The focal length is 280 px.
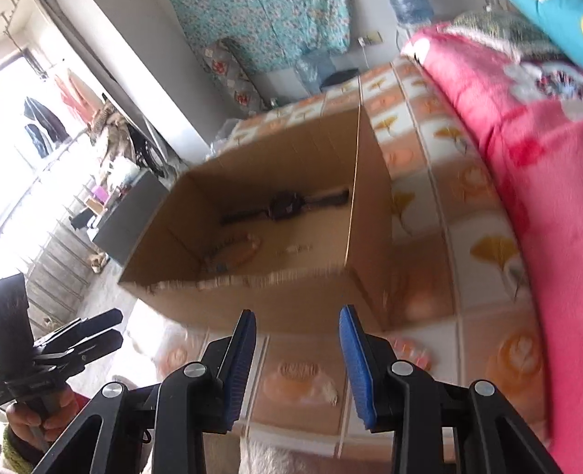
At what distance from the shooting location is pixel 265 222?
0.425 metres

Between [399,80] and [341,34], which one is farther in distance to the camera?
[341,34]

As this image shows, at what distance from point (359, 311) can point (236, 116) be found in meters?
2.086

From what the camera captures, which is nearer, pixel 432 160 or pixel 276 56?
pixel 432 160

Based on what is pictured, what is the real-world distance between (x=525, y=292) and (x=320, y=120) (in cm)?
28.4

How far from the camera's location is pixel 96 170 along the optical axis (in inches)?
71.22

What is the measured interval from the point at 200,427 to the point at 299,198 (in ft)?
1.175

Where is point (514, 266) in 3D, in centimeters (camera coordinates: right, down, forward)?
(19.6, 2.4, 19.2)

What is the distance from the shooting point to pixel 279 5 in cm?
145.8

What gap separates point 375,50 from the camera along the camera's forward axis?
63.52 inches

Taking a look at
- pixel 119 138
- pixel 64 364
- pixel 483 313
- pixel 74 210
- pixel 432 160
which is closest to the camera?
pixel 64 364

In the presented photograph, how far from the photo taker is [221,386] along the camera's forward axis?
0.073 metres

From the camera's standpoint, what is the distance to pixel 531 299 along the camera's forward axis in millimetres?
169

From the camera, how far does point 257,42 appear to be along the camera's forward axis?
5.549ft

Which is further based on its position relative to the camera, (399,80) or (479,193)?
(399,80)

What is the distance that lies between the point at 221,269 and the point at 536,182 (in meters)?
0.414

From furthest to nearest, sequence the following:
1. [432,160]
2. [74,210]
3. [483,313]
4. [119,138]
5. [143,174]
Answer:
1. [74,210]
2. [119,138]
3. [143,174]
4. [432,160]
5. [483,313]

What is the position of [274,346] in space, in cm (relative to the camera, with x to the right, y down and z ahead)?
(-1.8, 11.5, 28.2)

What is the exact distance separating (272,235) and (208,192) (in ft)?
0.491

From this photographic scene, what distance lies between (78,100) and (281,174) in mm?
2477

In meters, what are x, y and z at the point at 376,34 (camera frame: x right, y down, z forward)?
(0.572, -1.396, 1.523)

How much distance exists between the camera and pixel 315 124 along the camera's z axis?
0.325 meters

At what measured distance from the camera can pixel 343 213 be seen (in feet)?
1.169
